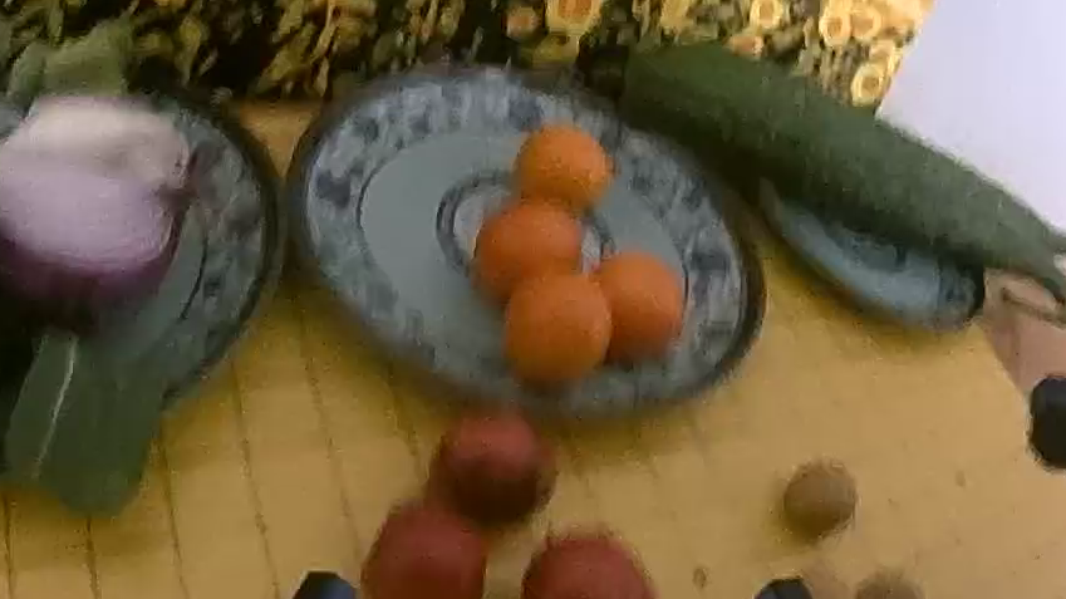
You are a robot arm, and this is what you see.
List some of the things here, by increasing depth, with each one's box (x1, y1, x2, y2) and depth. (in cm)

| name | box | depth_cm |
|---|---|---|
| green leafy vegetable | [5, 333, 164, 514] | 15.3 |
| small brown round fruit | [429, 411, 555, 526] | 19.3 |
| orange fruit | [503, 273, 611, 384] | 21.7 |
| orange fruit | [473, 200, 583, 301] | 23.0 |
| small brown round fruit | [782, 460, 858, 539] | 23.5 |
| orange fruit | [594, 250, 684, 363] | 23.5 |
| orange fruit | [514, 126, 613, 212] | 26.2 |
| blue patterned plate | [288, 69, 763, 417] | 26.9 |
| blue patterned plate | [758, 182, 984, 330] | 35.1 |

